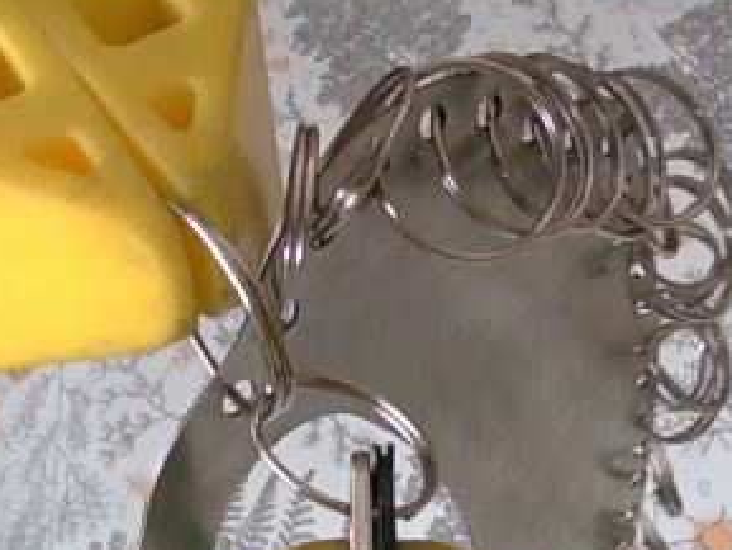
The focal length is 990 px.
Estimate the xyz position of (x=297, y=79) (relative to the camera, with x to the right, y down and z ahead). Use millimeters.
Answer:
(-44, -126, 632)

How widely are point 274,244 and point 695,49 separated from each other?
43.3 cm

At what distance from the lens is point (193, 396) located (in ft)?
1.797

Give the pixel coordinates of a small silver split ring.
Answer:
(345, 442)

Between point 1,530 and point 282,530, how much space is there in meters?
0.192

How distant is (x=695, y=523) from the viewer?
391 mm

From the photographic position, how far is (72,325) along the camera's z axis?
9.7 centimetres

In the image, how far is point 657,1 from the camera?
1.709 ft

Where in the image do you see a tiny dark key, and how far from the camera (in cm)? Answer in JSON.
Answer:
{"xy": [363, 518], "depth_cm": 8.1}

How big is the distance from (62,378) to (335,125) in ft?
0.745

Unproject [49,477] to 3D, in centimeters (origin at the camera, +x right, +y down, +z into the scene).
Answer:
(-18.2, 11.6, 57.1)

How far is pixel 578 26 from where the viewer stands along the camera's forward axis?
0.538m

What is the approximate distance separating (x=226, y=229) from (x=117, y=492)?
479 mm

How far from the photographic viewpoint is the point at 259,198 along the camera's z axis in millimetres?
109

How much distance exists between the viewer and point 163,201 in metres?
0.091

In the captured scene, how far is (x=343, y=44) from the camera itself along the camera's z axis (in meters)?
0.626
